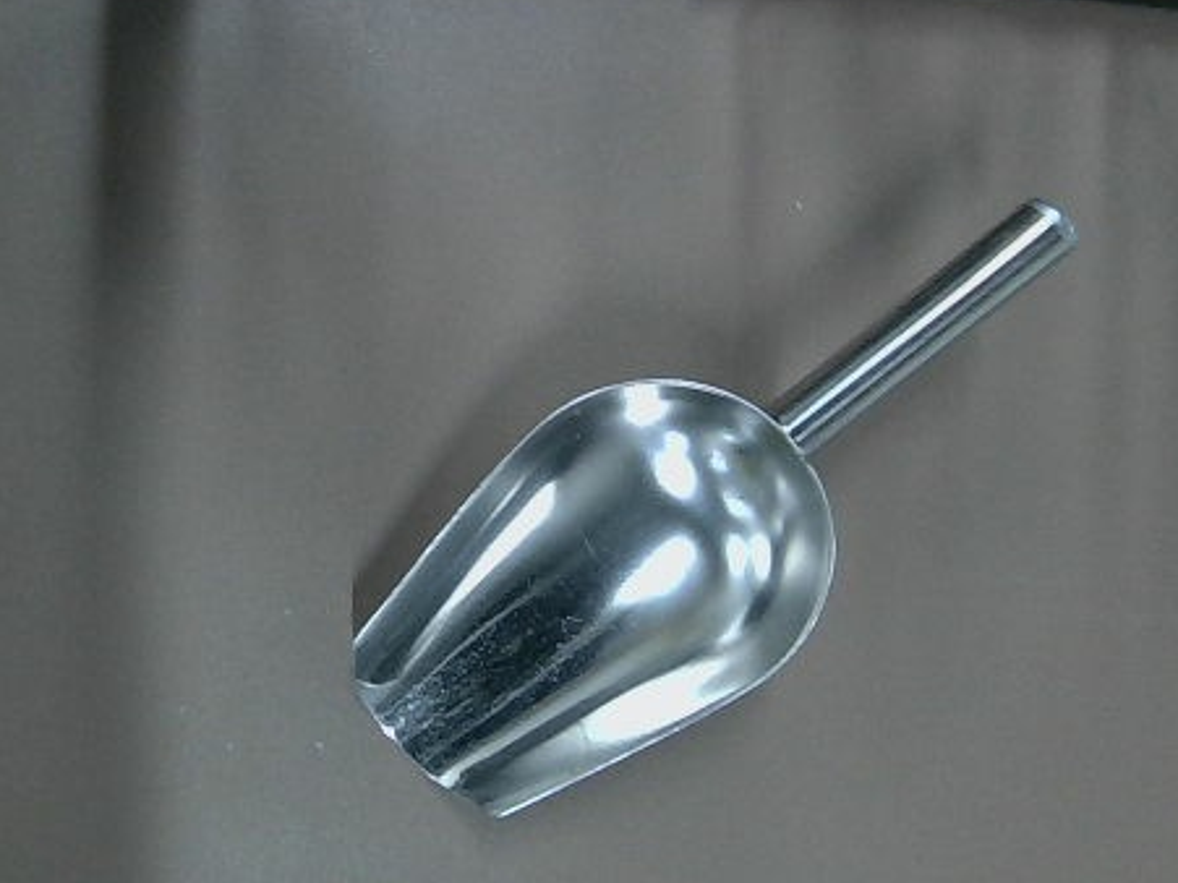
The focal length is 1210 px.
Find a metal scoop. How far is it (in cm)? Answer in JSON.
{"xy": [607, 586], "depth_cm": 35.5}
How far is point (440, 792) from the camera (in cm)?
37.2
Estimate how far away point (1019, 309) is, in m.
0.375
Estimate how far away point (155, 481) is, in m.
0.362
